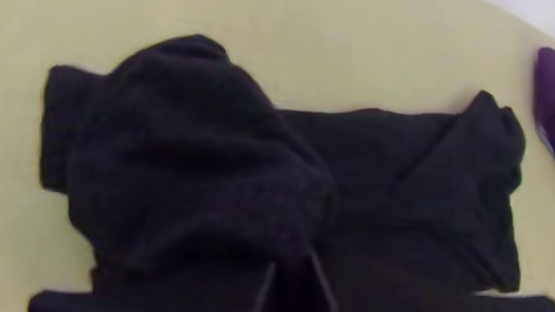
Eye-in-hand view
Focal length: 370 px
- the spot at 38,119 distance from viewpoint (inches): 9
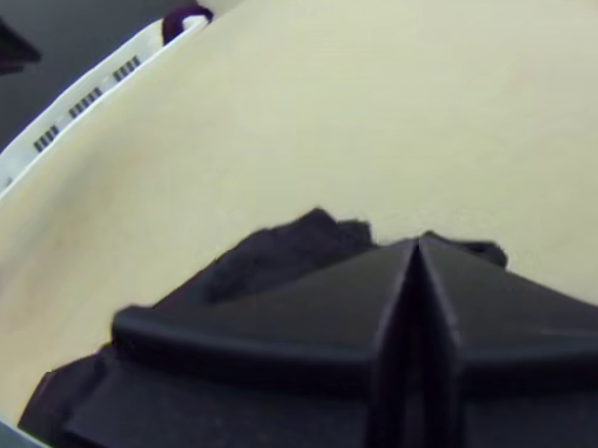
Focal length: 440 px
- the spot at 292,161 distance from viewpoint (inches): 12
